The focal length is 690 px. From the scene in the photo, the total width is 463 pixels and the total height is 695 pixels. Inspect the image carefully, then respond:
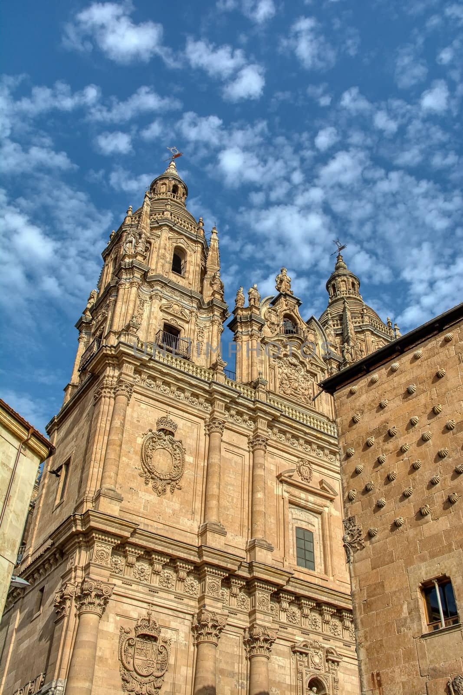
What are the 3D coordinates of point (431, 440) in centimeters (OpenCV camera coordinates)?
(374, 174, 1302)

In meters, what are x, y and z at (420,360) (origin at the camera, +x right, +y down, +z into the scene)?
(3.83, 0.27, 14.05)

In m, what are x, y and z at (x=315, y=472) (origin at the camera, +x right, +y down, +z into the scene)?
(3.37, 5.03, 27.92)

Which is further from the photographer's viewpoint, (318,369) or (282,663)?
(318,369)

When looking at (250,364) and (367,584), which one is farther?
(250,364)

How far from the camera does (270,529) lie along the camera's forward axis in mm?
24906

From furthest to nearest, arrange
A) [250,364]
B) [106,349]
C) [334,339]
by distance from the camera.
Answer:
[334,339] > [250,364] > [106,349]

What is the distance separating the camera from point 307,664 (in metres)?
22.5

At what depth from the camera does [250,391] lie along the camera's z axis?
27938 millimetres

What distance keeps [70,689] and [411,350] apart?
40.0ft

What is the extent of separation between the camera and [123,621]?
19.8 m

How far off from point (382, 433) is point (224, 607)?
1052 centimetres

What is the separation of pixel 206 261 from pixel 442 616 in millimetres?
24620

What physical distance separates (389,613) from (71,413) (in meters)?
18.0

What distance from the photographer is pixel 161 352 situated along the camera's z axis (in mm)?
27109

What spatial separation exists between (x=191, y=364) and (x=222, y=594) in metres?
8.82

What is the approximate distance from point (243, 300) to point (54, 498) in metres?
12.5

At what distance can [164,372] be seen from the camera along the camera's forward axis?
83.9 ft

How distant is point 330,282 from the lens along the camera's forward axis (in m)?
46.0

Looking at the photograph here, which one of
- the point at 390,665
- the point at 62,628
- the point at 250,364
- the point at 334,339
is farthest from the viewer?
the point at 334,339

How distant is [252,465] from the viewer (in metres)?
26.0

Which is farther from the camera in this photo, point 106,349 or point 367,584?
point 106,349

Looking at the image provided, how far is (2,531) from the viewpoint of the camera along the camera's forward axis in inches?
603
